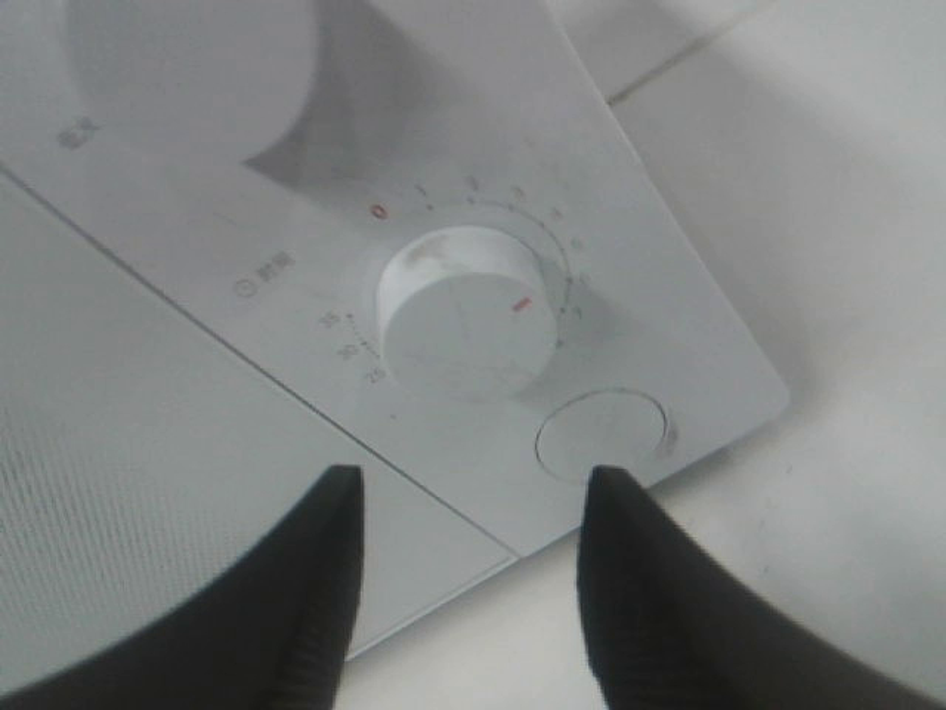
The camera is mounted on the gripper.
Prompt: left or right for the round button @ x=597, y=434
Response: To center on the round button @ x=597, y=434, the arm must translate right.

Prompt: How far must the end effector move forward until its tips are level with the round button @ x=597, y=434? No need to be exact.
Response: Along the gripper's pointing direction, the round button @ x=597, y=434 lies ahead of the fingertips by 75mm.

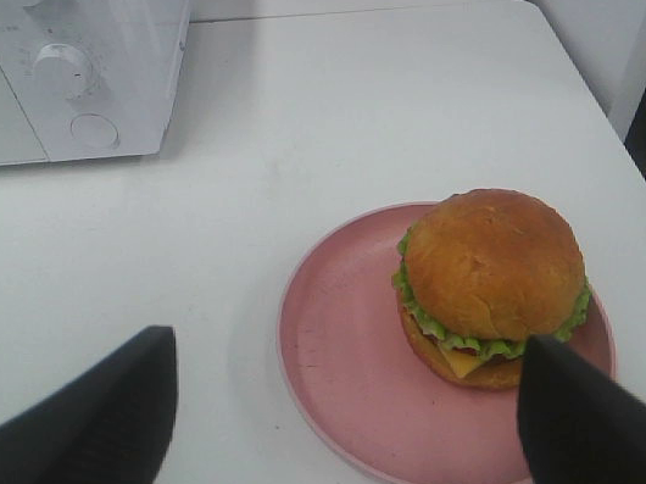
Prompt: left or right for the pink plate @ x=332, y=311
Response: To center on the pink plate @ x=332, y=311, the arm must translate left.

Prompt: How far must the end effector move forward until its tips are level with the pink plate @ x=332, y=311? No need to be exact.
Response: Along the gripper's pointing direction, the pink plate @ x=332, y=311 lies ahead of the fingertips by 265mm.

